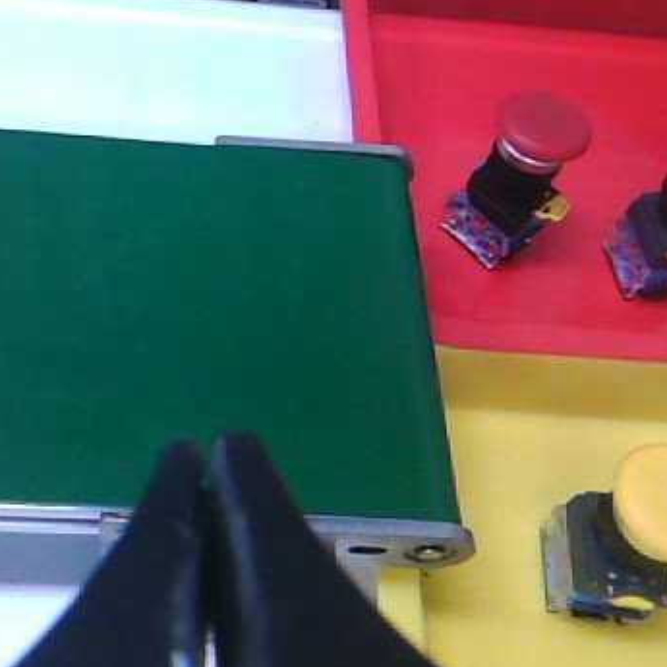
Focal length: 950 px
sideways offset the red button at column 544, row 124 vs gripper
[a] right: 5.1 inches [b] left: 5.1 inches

[a]

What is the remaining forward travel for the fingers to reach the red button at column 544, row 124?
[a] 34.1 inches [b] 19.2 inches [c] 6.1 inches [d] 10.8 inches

[d]

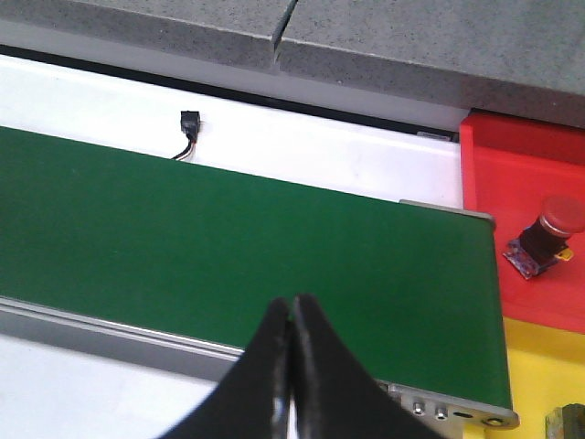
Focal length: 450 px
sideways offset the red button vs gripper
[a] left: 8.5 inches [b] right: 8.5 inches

[b]

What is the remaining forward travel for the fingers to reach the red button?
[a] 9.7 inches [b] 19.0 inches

[a]

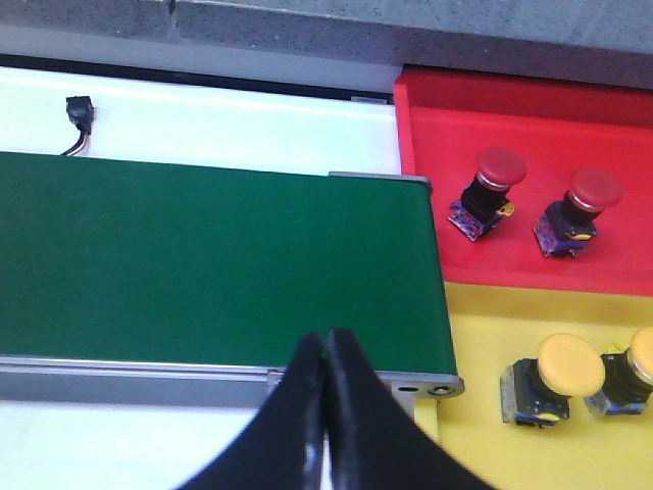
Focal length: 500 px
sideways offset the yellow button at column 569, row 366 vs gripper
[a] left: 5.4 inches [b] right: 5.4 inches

[b]

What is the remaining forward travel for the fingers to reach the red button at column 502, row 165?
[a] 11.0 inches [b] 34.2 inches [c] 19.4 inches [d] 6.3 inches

[a]

